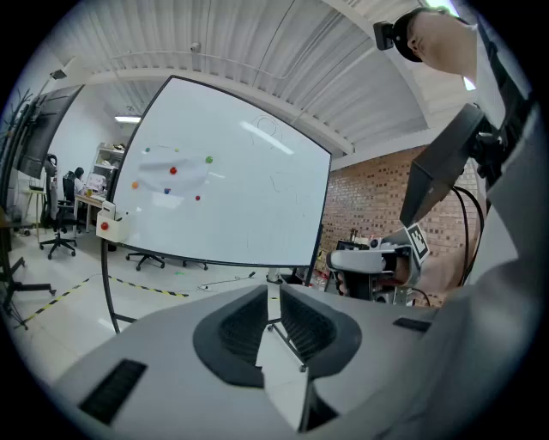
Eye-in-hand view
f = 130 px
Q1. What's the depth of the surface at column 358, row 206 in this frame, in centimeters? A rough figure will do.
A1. 205 cm

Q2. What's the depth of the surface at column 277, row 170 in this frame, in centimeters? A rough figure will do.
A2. 75 cm

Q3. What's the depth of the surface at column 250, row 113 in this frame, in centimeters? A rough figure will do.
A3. 65 cm

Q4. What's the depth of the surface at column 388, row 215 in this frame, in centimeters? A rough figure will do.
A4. 156 cm

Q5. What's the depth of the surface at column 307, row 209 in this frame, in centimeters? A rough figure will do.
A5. 87 cm

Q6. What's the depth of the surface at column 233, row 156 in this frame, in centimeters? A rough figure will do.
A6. 62 cm

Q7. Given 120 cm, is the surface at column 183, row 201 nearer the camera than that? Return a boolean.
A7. True

